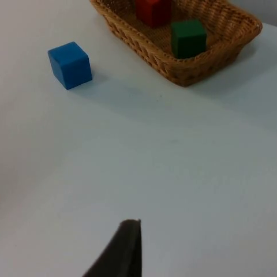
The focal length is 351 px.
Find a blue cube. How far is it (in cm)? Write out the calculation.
Location: (70, 64)
Opposite edges: (64, 45), (78, 85)
Span in the image = sqrt((78 - 64)**2 + (85 - 45)**2) = 42 px
Actual span ~ 6.8 cm
Distance = focal length * actual span / span in the image = 351 * 6.8 / 42 = 56.8 cm
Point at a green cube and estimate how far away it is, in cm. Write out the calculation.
Location: (188, 38)
Opposite edges: (171, 39), (206, 39)
Span in the image = 206 - 171 = 35 px
Actual span ~ 6.1 cm
Distance = focal length * actual span / span in the image = 351 * 6.1 / 35 = 61.2 cm
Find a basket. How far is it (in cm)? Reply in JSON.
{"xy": [202, 67], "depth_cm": 56.5}
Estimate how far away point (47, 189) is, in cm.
46.0
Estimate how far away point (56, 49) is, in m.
0.579
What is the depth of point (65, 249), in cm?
40.7
